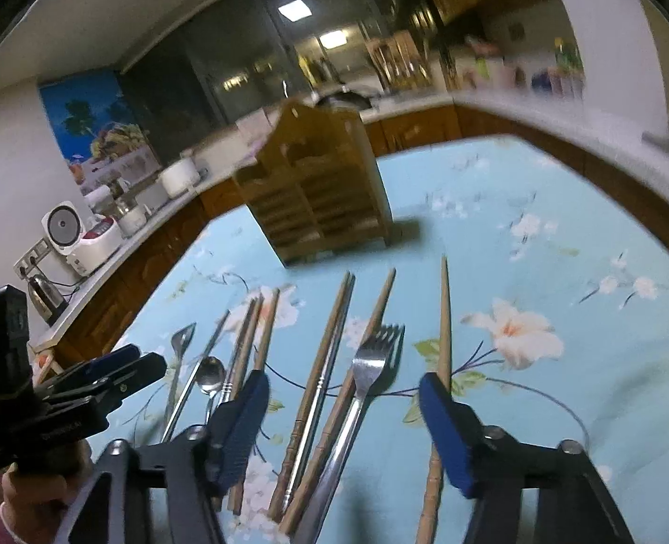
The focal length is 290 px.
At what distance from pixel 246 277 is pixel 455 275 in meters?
0.255

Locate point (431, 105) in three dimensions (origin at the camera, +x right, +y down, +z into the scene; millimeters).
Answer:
(402, -715, 1030)

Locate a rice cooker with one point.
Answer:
[77,236]

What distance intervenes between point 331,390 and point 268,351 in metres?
0.078

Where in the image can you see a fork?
(369,373)

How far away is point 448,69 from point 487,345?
161.4 centimetres

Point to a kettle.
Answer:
(44, 297)

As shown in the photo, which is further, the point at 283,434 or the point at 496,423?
the point at 283,434

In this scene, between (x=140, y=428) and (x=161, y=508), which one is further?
(x=140, y=428)

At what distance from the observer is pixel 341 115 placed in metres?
0.279

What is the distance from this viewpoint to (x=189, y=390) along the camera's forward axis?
0.230m

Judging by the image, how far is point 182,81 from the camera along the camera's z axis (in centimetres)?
154.6

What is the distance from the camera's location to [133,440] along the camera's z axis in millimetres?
197

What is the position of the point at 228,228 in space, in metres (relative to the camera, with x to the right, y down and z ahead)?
(-0.226, -0.096, 0.587)

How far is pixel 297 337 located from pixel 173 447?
17.8cm

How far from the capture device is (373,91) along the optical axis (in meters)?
1.179

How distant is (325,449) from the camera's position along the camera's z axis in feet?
0.481

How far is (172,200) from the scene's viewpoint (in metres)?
1.507

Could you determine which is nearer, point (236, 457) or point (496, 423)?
point (236, 457)

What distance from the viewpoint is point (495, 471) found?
5.1cm
